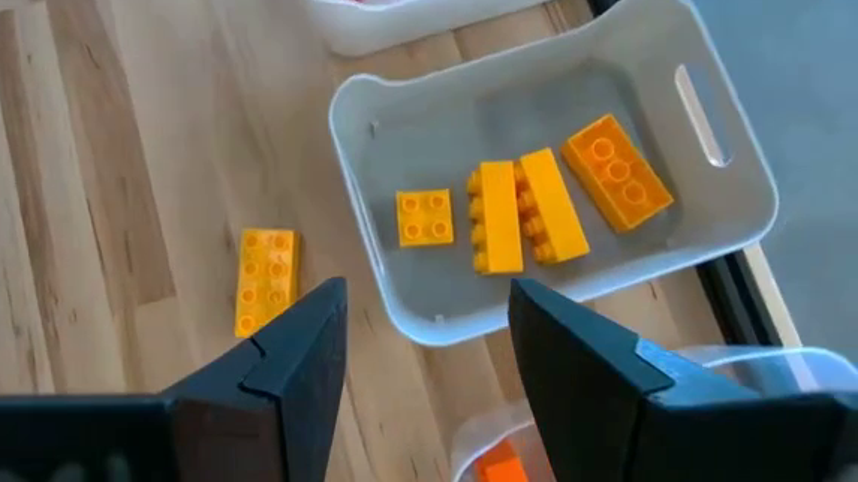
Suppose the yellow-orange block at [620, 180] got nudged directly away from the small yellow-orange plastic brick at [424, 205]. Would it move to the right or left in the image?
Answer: Right
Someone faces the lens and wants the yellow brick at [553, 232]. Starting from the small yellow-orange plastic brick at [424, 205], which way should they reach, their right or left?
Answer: Left
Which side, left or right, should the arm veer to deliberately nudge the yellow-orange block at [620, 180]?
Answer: Right
